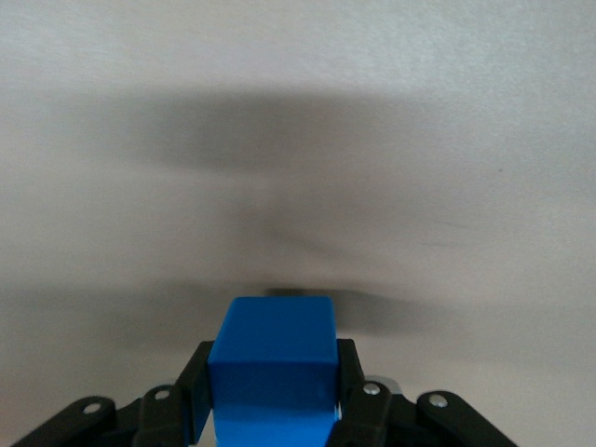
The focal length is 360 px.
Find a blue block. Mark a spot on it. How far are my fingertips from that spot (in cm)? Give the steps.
Where the fingertips would meet: pixel (276, 356), depth ≈ 16.4 cm
Blue block: pixel (274, 362), depth ≈ 13.2 cm
Ahead = object depth − fingertip depth = 13.2 − 16.4 = -3.2 cm
Right of the fingertips ≈ 0.1 cm
Down from the fingertips ≈ -0.9 cm
Total distance = √(ahead² + right² + down²) = √((-3.2)² + 0.1² + (-0.9)²) = 3.3 cm
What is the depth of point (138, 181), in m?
0.178
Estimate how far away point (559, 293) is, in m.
0.172
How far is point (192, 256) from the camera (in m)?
0.189
